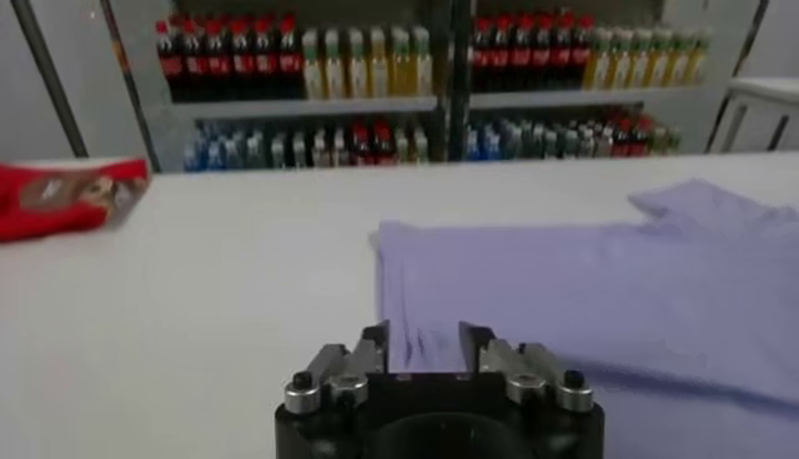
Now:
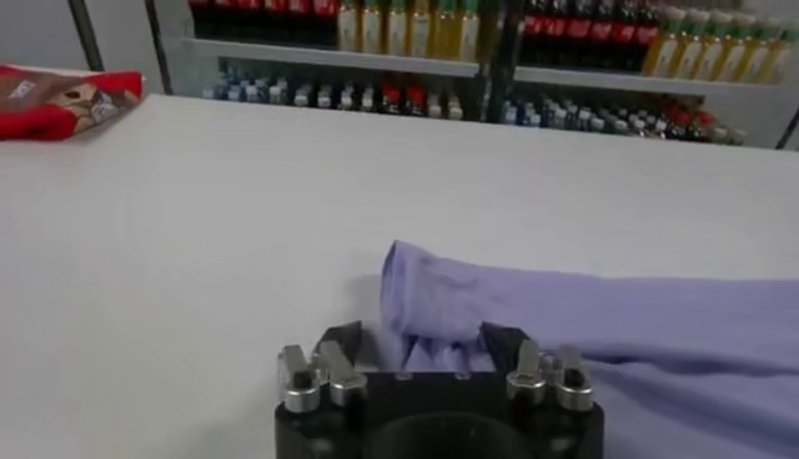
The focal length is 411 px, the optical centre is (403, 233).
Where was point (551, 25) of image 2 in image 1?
[496, 57]
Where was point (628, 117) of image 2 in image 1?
[578, 127]
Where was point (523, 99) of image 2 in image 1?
[482, 121]
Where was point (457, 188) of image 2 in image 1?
[424, 229]
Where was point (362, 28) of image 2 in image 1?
[327, 78]
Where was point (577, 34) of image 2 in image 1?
[520, 62]
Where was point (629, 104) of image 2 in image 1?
[578, 115]
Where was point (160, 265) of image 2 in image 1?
[203, 324]
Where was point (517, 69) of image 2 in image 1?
[471, 98]
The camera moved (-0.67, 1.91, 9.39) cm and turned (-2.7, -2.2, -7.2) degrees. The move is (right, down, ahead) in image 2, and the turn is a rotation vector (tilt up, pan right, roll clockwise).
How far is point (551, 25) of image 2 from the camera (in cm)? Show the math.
Match in image 1: (496, 57)
Lens distortion: small
Without the rotation = (496, 57) rotated by (2.7, 2.2, 7.2) degrees = (538, 46)
Parallax in y = 46 - 25 = 21 px
Pixels from centre = 46 - 233 = -187 px
Depth = (focal length * move down - pixels from centre * move ahead) / parallax = (411 * 1.91 - (-187) * 9.39) / 21 = (785.01 - (-1755.93)) / 21 = 2540.94 / 21 = 121.0 cm
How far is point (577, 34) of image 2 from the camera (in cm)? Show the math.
Match in image 1: (520, 62)
Lens distortion: small
Without the rotation = (520, 62) rotated by (2.7, 2.2, 7.2) degrees = (562, 54)
Parallax in y = 54 - 34 = 20 px
Pixels from centre = 54 - 233 = -179 px
Depth = (focal length * move down - pixels from centre * move ahead) / parallax = (411 * 1.91 - (-179) * 9.39) / 20 = (785.01 - (-1680.81)) / 20 = 2465.82 / 20 = 123.3 cm
